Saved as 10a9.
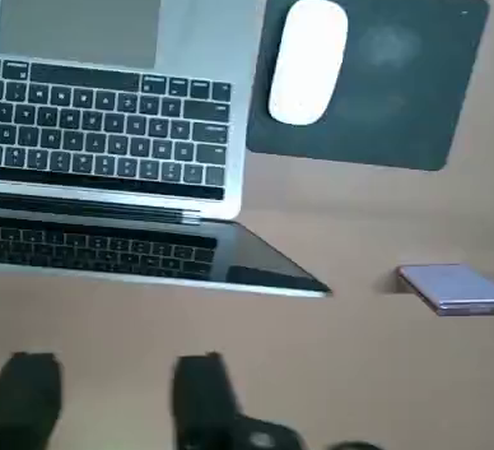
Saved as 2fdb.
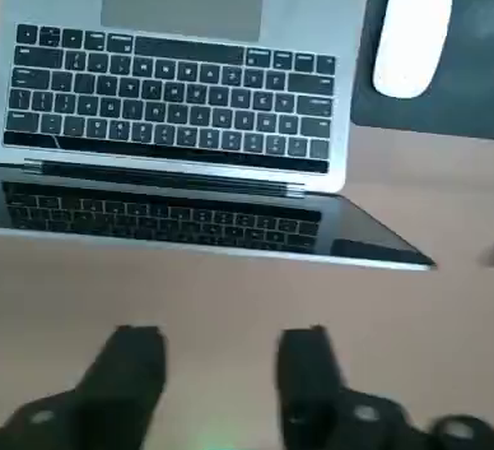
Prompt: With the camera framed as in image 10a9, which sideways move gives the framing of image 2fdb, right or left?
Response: left

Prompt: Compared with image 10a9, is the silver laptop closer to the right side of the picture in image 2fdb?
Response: yes

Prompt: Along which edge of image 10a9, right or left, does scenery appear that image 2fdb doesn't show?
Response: right

